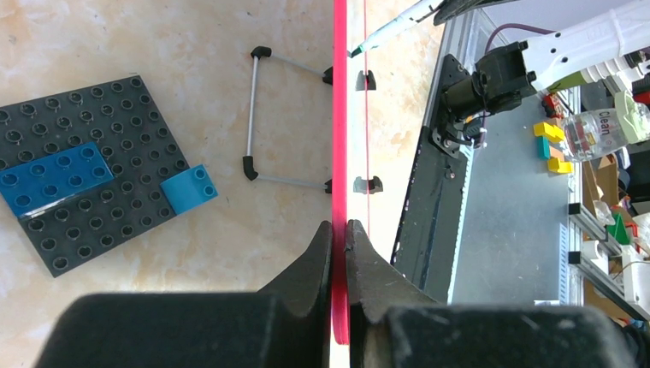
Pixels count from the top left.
Query: Checking: how far is point (499, 284) from my camera right now in centimetres?
Result: 61.8 cm
Query: Out of point (330, 196) and point (406, 179), which one is the farther away?
Result: point (406, 179)
Query: Checking: how far is point (588, 246) from my camera right now in centimetres?
Result: 85.6 cm
Query: Estimate depth: point (447, 216). Use centimetres.
Result: 57.0 cm
Query: What distance separates point (447, 216) from point (406, 179) in centimetres?
Result: 9.8 cm
Query: What's the depth of point (527, 214) in this frame in centimetres?
Result: 72.7 cm
